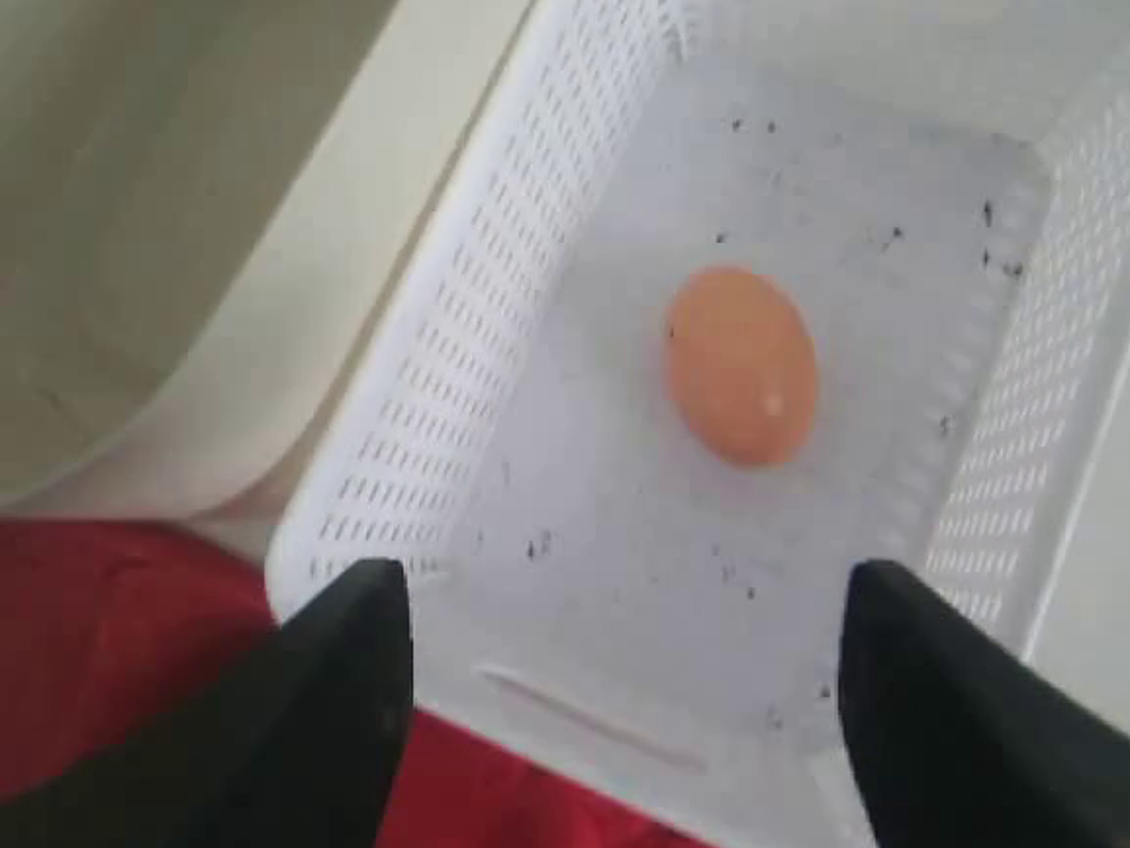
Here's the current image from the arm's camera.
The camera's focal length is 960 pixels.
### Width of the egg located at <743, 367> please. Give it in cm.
Somewhere near 4.4 centimetres.

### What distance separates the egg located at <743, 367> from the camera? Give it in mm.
The depth is 281 millimetres.

